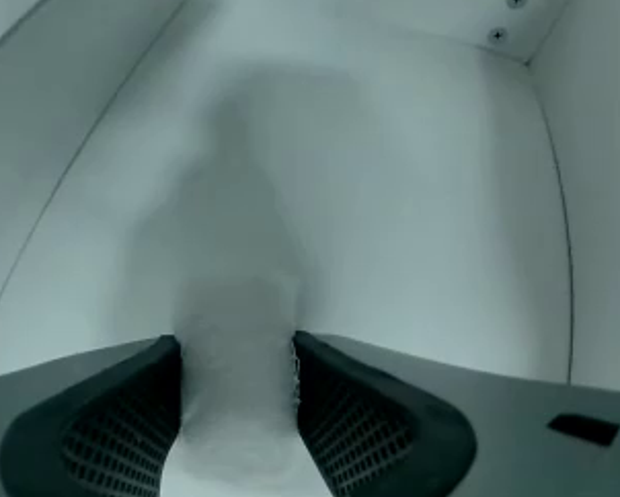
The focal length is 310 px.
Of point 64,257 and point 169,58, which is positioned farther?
point 169,58

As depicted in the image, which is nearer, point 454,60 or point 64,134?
point 64,134

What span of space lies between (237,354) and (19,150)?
0.419ft

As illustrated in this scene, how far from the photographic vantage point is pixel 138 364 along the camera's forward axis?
7.6cm

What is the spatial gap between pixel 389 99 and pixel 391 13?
0.252ft

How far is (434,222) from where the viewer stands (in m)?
0.146

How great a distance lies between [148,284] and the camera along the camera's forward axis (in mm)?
117

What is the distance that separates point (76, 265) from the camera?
0.113 m

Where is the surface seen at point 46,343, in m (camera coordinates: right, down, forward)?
(-0.106, 0.047, 0.101)

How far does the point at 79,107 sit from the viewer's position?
0.385ft

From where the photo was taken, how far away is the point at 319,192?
142mm

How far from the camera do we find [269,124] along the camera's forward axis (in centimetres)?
15.0

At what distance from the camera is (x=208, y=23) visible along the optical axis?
0.168m

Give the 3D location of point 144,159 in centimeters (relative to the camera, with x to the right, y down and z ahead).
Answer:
(-8.0, -4.3, 13.3)

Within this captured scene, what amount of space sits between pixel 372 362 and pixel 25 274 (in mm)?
147

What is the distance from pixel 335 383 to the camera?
0.086 m

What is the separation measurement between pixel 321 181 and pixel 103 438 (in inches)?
4.94

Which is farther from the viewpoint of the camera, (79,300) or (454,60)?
(454,60)

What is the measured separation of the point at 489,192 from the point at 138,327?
175mm

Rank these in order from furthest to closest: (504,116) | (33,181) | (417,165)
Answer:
(504,116)
(417,165)
(33,181)

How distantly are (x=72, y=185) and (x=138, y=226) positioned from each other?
0.046m

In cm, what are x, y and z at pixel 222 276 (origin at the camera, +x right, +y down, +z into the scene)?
(-3.5, 1.2, 12.3)

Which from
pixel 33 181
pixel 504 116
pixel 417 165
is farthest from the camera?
pixel 504 116
